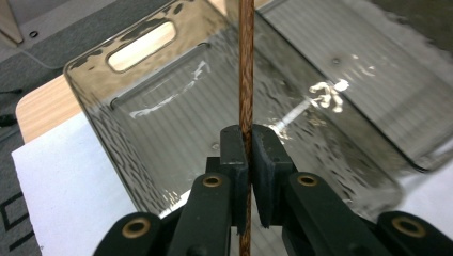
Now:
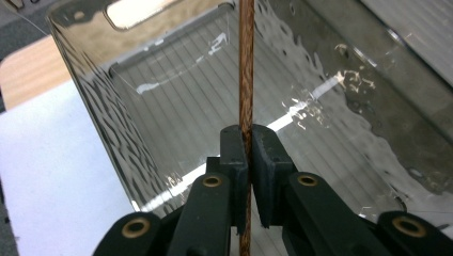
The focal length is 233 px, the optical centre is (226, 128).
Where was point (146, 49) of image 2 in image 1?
[140, 85]
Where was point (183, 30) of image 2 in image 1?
[169, 67]
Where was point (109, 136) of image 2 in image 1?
[115, 157]
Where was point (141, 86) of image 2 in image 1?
[137, 115]
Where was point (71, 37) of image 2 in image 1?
[81, 83]
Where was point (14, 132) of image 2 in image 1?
[34, 160]
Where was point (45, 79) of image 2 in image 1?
[56, 114]
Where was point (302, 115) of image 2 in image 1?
hidden
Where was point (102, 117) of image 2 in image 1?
[108, 143]
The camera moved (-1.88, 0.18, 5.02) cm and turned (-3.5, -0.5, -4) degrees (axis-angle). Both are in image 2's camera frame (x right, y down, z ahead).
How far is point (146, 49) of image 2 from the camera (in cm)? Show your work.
Match in image 1: (140, 85)
Lens distortion: small
Without the rotation = (140, 85) rotated by (3.5, 0.5, 4) degrees = (145, 64)
Parallax in y = 64 − 49 = 15 px
Pixels from centre = 64 − 128 = -64 px
Depth = (focal length × move down − pixels from centre × move ahead) ÷ parallax = (233 × 0.18 − (-64) × 5.02) ÷ 15 = (41.94 − (-321.28)) ÷ 15 = 363.22 ÷ 15 = 24.2 cm
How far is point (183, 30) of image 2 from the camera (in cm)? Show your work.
Match in image 1: (169, 67)
Lens distortion: small
Without the rotation = (169, 67) rotated by (3.5, 0.5, 4) degrees = (175, 48)
Parallax in y = 48 − 30 = 18 px
Pixels from centre = 48 − 128 = -80 px
Depth = (focal length × move down − pixels from centre × move ahead) ÷ parallax = (233 × 0.18 − (-80) × 5.02) ÷ 18 = (41.94 − (-401.6)) ÷ 18 = 443.54 ÷ 18 = 24.6 cm
